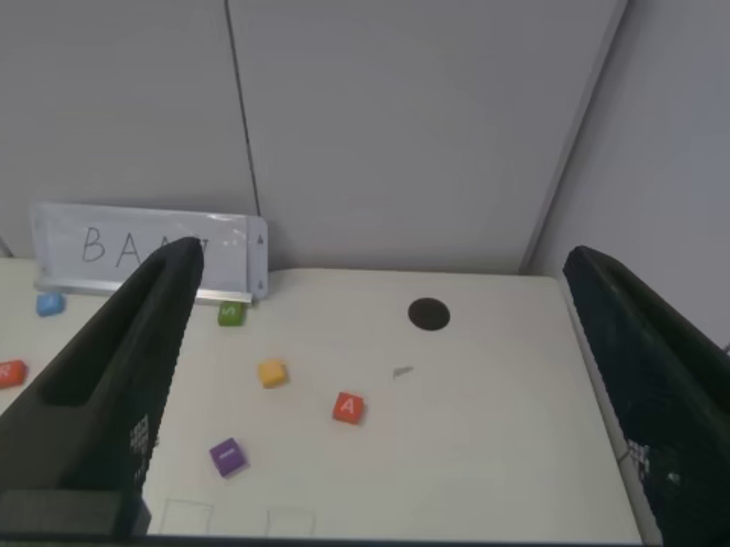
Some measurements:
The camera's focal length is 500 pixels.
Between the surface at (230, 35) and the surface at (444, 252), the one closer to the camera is the surface at (230, 35).
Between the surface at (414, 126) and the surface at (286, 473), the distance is 434 mm.
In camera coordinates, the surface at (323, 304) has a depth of 710 mm.
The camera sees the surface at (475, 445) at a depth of 575 mm.
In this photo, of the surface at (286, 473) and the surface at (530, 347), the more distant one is the surface at (530, 347).
